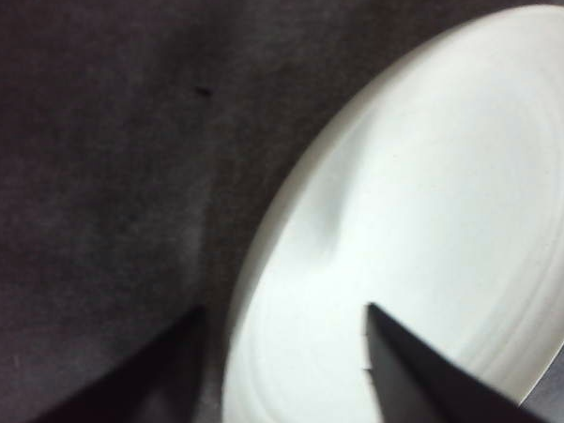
Q: Give a pixel on the white plate, and its distance along the optical axis in millimetres.
A: x=431, y=203, 158 mm
Q: How far does the spot at x=155, y=384 lie from the point of view of this shot (millimetres)?
A: ~85 mm
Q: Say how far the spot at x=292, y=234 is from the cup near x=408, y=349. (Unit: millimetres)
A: No cup in view
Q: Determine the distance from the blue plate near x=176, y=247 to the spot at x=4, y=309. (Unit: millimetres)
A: Blue plate not found
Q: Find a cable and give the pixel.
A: Can't see any cable
